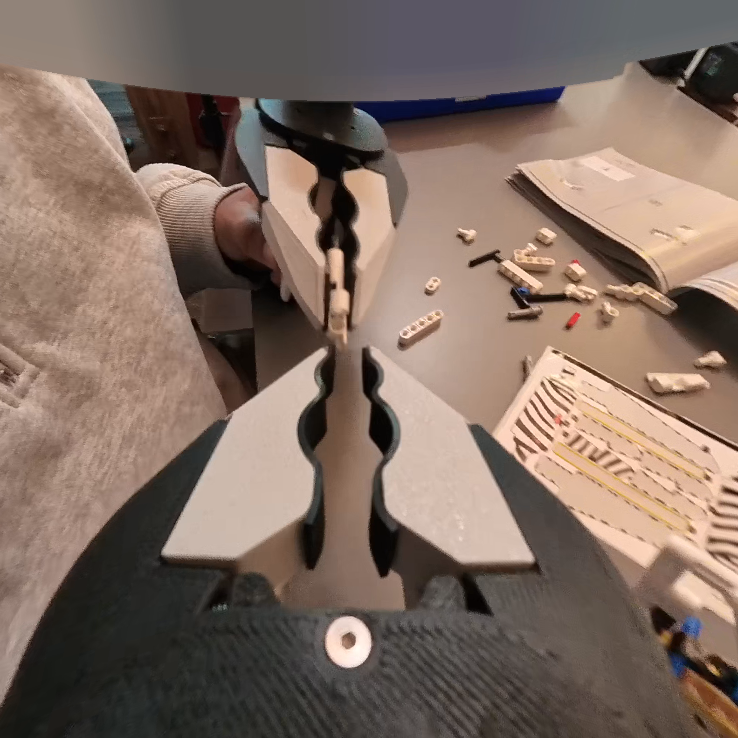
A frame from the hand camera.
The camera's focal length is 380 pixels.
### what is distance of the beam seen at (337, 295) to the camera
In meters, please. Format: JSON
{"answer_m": 0.15}

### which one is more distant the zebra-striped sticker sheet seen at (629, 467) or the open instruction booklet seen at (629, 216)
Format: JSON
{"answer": "open instruction booklet"}

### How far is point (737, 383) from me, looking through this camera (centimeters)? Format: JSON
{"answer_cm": 26}

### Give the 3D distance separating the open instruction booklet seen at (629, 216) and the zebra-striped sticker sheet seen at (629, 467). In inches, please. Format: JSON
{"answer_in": 9}

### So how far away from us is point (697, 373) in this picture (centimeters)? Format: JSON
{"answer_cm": 27}

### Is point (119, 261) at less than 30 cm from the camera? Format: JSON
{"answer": true}

